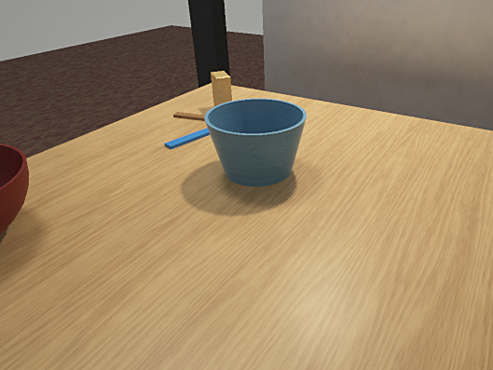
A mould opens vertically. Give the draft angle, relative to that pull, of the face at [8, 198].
14°
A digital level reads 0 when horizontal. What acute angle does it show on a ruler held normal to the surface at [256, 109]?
13°
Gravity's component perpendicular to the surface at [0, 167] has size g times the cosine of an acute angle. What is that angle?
68°
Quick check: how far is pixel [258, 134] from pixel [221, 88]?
0.268 m
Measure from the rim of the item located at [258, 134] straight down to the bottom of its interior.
0.067 m
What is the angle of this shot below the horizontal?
30°
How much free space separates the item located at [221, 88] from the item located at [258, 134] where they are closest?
0.147 m
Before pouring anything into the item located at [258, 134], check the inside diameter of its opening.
0.114 m
